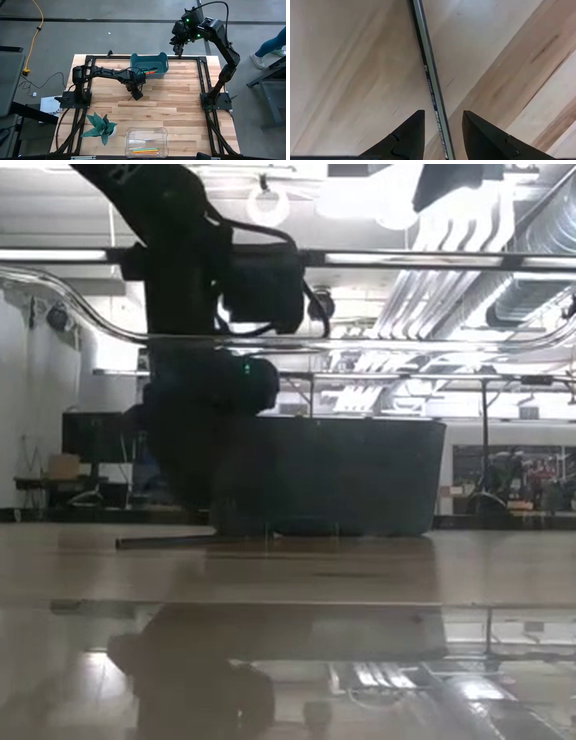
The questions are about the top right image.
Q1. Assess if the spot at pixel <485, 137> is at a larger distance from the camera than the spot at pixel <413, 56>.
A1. No.

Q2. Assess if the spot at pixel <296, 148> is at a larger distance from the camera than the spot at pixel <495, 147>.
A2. Yes.

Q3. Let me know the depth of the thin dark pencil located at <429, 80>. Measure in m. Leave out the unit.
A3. 0.131

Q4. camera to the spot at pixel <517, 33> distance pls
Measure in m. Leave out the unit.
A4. 0.131

